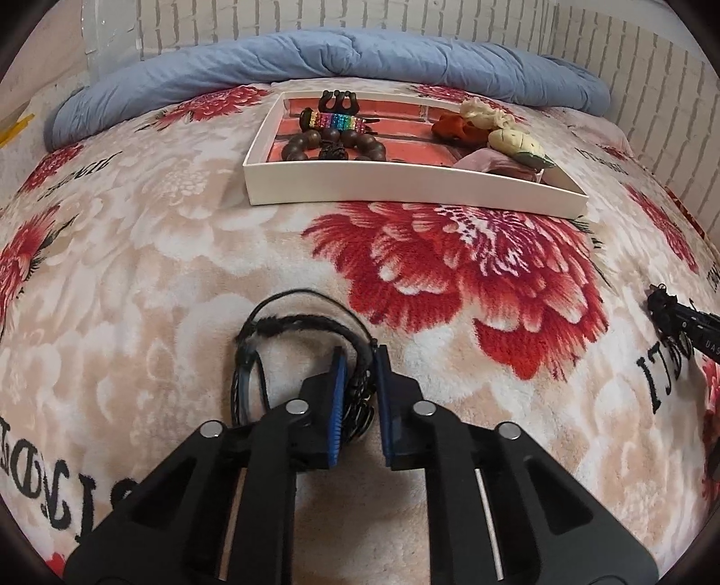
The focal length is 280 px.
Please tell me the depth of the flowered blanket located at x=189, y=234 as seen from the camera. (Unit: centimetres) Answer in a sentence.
From where the picture was taken, the flowered blanket located at x=189, y=234 is about 16.6 cm away.

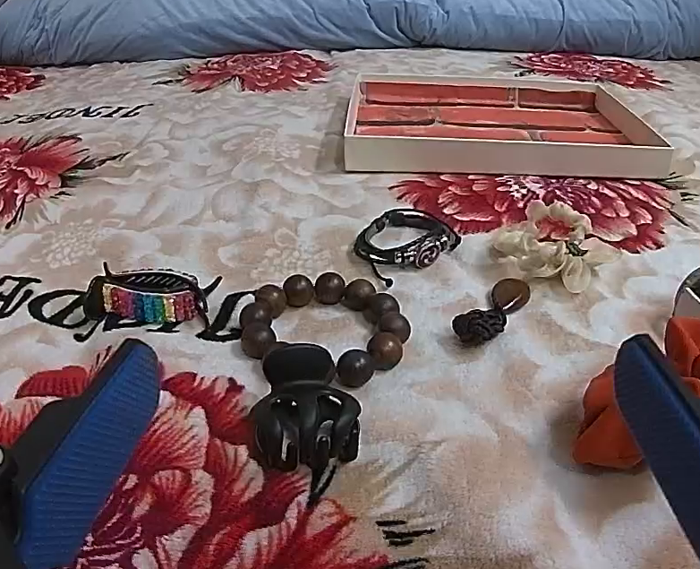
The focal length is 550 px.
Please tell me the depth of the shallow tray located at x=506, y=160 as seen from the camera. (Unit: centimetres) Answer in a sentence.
From where the picture was taken, the shallow tray located at x=506, y=160 is about 48.9 cm away.

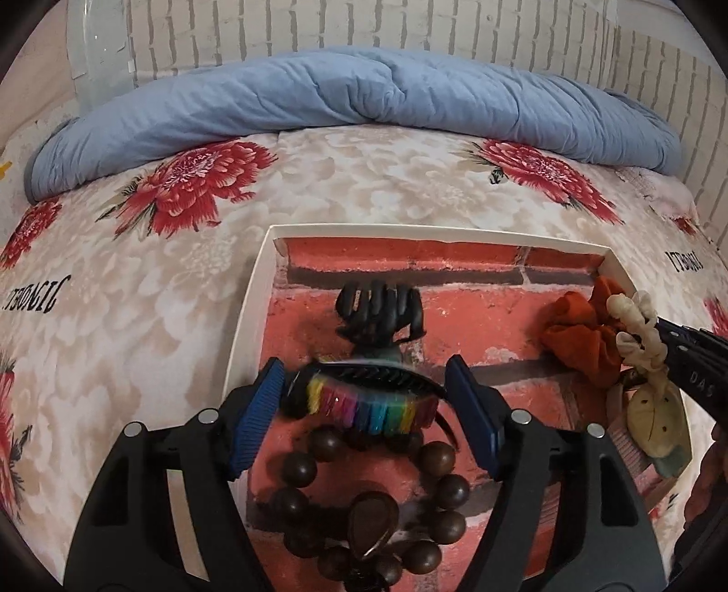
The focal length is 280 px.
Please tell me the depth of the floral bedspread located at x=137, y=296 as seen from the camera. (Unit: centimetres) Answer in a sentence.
From where the picture was taken, the floral bedspread located at x=137, y=296 is about 18.5 cm away.

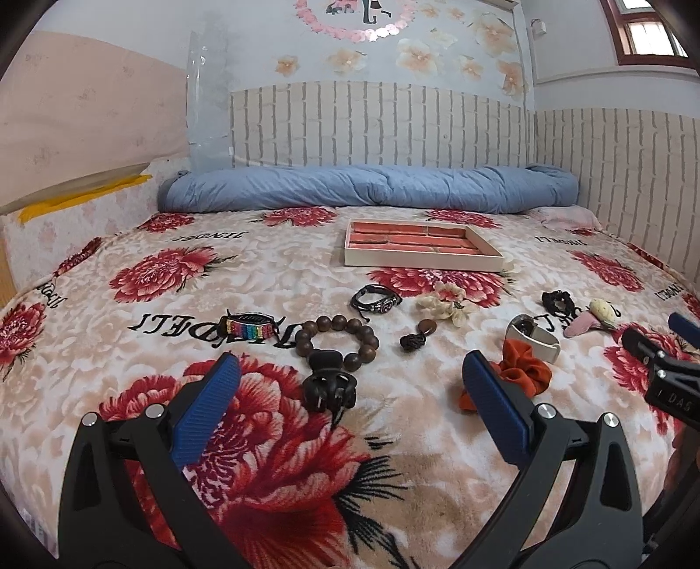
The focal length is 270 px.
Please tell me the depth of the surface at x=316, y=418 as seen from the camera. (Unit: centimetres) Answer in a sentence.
From where the picture was taken, the surface at x=316, y=418 is about 21.0 cm away.

